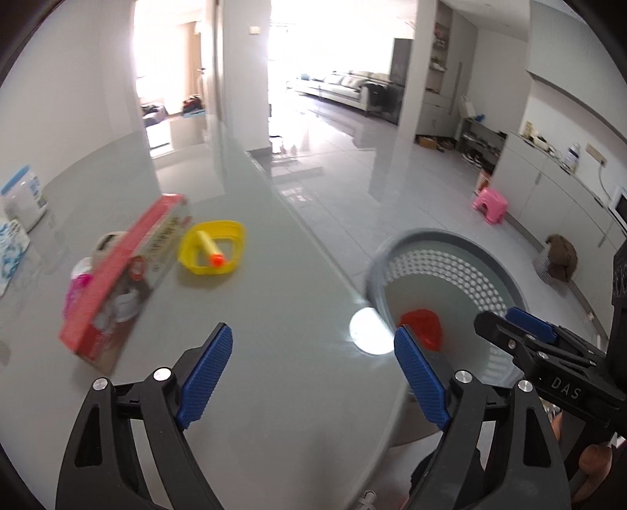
Point to a pink stool. It may not be in the frame, in which case answer 'unknown'. <490, 204>
Please tell me whether the surface at <510, 219> or the surface at <424, 77> is farther from the camera. the surface at <424, 77>
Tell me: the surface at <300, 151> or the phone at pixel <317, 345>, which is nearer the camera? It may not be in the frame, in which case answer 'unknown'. unknown
Seen from the camera, which is farther off, the red-pink box or the surface at <470, 201>? It may not be in the frame, in which case answer 'unknown'. the surface at <470, 201>
What distance separates the surface at <211, 329> from the camera? Measure in cm. 19.8 cm
Where in the image do you see the grey table, and how far from the camera (in cm)? It may not be in the frame, in which case answer 'unknown'. <274, 314>, 21.5 cm
